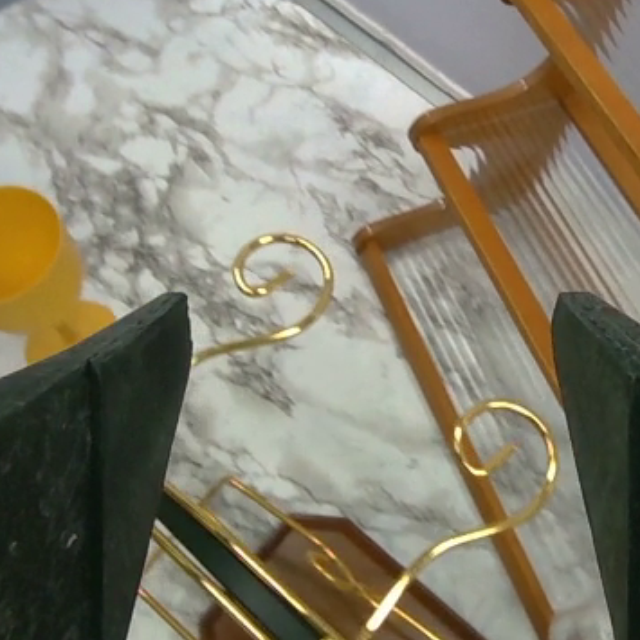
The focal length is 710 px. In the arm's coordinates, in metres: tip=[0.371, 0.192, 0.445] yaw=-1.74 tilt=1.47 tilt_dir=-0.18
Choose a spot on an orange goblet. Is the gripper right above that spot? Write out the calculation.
Orange goblet: pixel (2, 258)
Where the gripper would land: (327, 573)
Error right in the image: about -0.231 m
Error up in the image: about 0.181 m
Image right, in the arm's axes = (cos(yaw), sin(yaw)) = (cos(-1.74), sin(-1.74)) = (-0.168, -0.986)
Image up, in the arm's axes = (-sin(yaw), cos(yaw)) = (0.986, -0.168)
Move = error right * image right + error up * image up = -0.231 * (-0.168, -0.986) + 0.181 * (0.986, -0.168) = (0.217, 0.197) m
Target = tip + move = (0.371, 0.192) + (0.217, 0.197) = (0.588, 0.389) m
Length of the move = sqrt(0.217^2 + 0.197^2) = 0.293 m
Lined up (within 0.02 m)? 0.293 >= 0.02, so no
